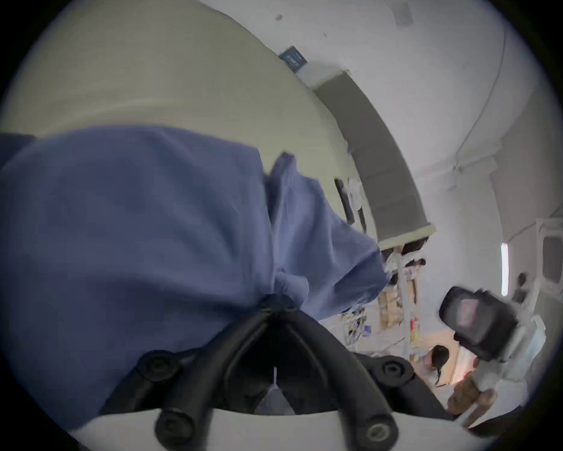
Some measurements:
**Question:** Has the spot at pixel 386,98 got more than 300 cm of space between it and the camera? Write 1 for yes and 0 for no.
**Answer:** 0

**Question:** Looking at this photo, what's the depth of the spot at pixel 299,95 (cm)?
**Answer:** 51.3 cm

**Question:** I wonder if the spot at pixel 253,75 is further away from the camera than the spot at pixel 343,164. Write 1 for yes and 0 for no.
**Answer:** 0

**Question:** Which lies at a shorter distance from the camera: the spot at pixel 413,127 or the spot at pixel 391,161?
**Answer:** The spot at pixel 391,161

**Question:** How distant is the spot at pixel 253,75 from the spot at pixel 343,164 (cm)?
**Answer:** 48.9 cm

